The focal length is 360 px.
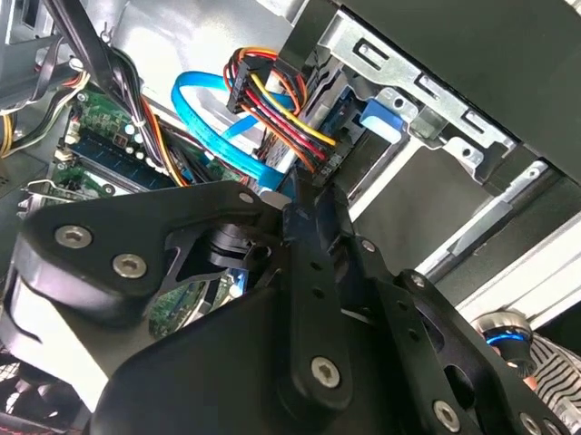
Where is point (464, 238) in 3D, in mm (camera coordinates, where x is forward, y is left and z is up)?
(157, -77, -11)

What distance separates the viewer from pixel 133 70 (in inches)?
8.91

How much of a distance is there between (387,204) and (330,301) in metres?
0.204

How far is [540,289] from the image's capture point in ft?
1.269

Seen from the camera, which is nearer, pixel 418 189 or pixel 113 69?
pixel 113 69

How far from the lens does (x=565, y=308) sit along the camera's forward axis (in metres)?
0.400

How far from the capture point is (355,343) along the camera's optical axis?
0.086 metres

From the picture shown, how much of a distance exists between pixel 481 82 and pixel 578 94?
0.107ft

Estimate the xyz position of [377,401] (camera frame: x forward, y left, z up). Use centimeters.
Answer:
(7.3, -1.8, -3.8)

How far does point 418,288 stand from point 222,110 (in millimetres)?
239

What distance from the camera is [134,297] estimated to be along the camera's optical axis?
2.63 inches

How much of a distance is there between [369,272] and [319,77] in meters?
0.129

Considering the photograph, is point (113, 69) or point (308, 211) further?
point (113, 69)

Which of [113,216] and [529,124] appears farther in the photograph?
[529,124]

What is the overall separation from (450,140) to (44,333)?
145 mm

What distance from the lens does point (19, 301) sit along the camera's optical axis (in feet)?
0.232

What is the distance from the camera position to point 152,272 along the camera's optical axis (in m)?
0.073

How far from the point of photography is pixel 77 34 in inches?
6.38

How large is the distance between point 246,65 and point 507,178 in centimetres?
11.1

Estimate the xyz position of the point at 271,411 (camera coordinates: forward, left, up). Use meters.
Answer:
(0.062, 0.003, -0.034)

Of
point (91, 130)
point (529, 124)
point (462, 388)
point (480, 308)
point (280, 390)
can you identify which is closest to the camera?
point (280, 390)

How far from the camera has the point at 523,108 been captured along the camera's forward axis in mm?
120

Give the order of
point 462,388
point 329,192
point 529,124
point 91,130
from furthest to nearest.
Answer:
point 91,130
point 329,192
point 529,124
point 462,388
